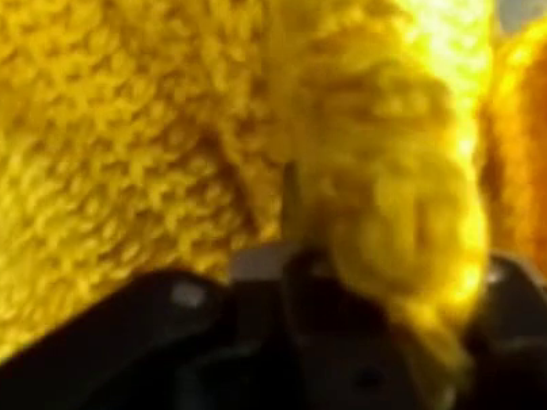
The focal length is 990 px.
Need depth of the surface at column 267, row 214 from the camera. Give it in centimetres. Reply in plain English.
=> In camera coordinates, the surface at column 267, row 214 has a depth of 17.4 centimetres.
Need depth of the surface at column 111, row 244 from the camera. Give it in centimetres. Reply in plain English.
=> In camera coordinates, the surface at column 111, row 244 has a depth of 18.4 centimetres.
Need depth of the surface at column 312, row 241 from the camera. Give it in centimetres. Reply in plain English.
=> In camera coordinates, the surface at column 312, row 241 has a depth of 13.6 centimetres.
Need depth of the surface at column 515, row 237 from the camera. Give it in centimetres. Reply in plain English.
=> In camera coordinates, the surface at column 515, row 237 has a depth of 16.5 centimetres.
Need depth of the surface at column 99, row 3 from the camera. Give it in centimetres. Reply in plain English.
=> In camera coordinates, the surface at column 99, row 3 has a depth of 18.6 centimetres.
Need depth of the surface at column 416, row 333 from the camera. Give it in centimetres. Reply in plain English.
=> In camera coordinates, the surface at column 416, row 333 has a depth of 12.2 centimetres.
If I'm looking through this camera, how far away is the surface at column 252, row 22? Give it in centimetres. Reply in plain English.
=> From the viewpoint of this photo, the surface at column 252, row 22 is 17.1 centimetres away.
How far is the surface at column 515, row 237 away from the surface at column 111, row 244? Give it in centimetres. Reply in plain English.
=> The surface at column 515, row 237 and the surface at column 111, row 244 sit about 7.1 centimetres from each other.
